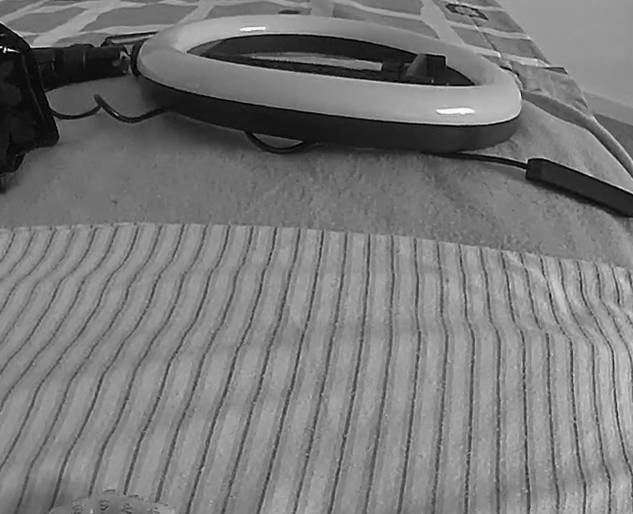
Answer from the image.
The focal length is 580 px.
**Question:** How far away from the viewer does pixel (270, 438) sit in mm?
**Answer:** 153 millimeters

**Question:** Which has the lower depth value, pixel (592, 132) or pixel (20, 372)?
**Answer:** Pixel (20, 372)

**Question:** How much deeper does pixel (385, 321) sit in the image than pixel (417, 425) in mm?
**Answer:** 34 millimeters

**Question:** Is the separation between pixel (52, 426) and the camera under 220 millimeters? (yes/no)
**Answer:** Yes

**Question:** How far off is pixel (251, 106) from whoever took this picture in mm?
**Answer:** 287 millimeters

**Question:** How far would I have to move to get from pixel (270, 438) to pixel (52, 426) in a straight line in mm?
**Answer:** 64 millimeters

